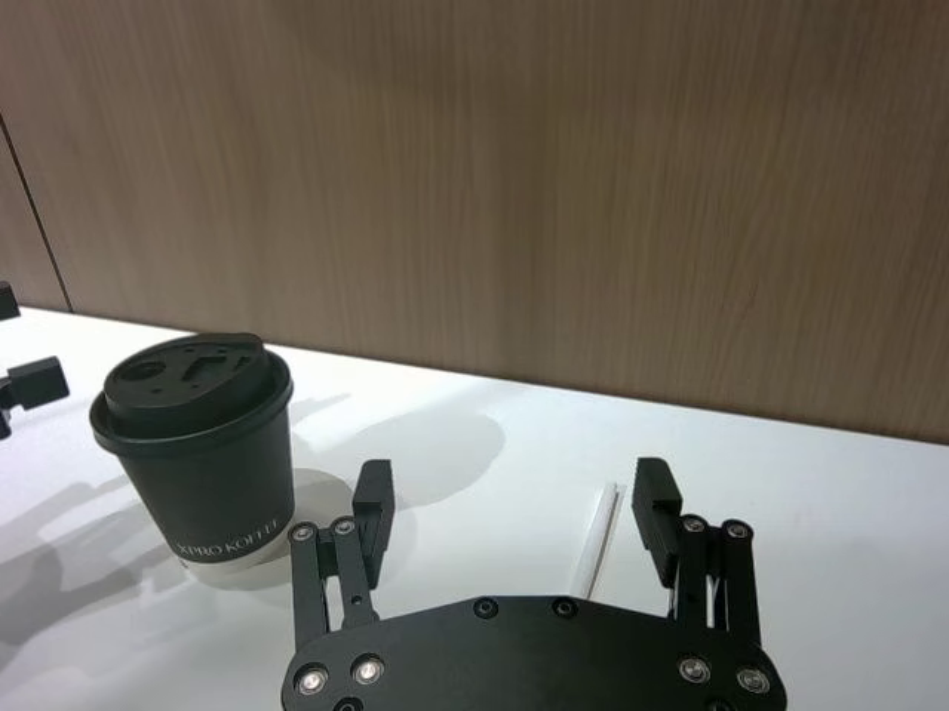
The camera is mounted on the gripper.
Quick question, how long is the cup? Answer: approx. 11.8 cm
